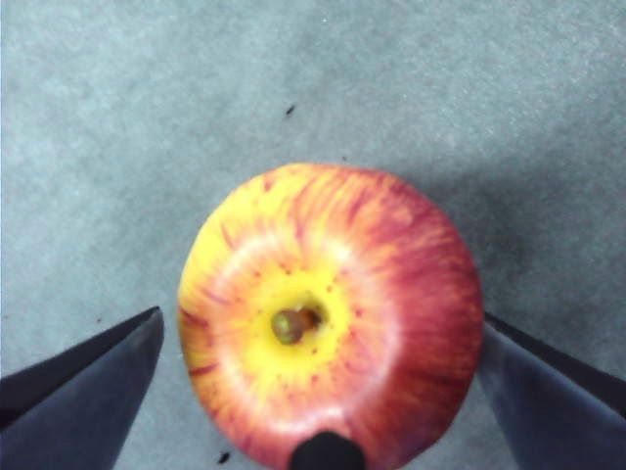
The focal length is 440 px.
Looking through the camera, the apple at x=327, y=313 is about 9 cm away.
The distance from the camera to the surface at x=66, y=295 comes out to 17 cm.
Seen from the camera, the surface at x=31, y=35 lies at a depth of 19 cm.
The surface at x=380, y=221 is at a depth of 9 cm.
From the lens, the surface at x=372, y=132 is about 15 cm away.
